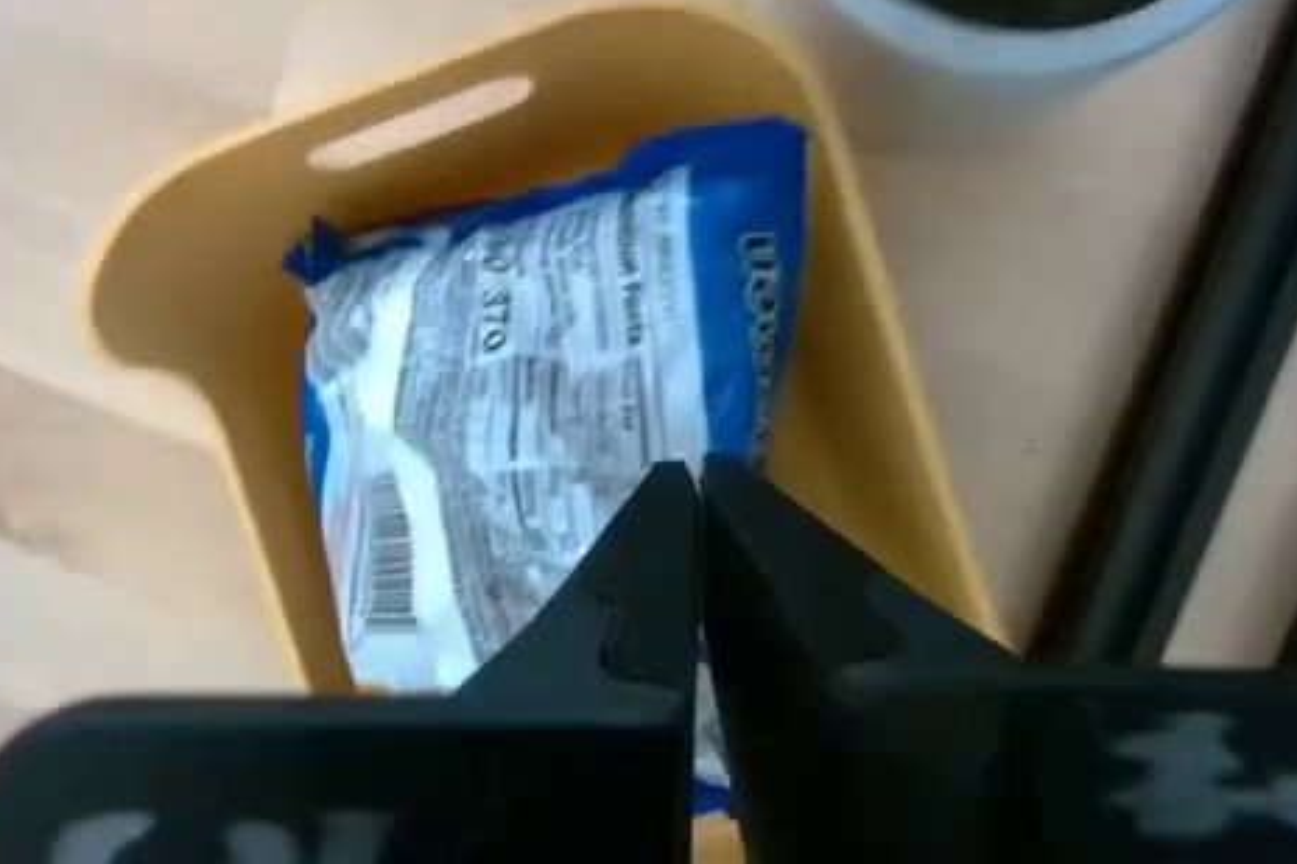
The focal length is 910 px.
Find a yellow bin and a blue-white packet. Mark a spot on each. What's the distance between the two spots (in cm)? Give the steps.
Yellow bin: pixel (624, 71), depth: about 16.6 cm
Blue-white packet: pixel (554, 322), depth: about 15.7 cm
Gap across the image: about 4.8 cm
Depth gap = 16.6 - 15.7 = 0.9 cm
Total distance = sqrt(gap across the image^2 + depth gap^2) = sqrt(4.8^2 + 0.9^2) = 4.9 cm
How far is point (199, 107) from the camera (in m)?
0.25
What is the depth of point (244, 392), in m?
0.19
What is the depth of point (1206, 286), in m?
0.21
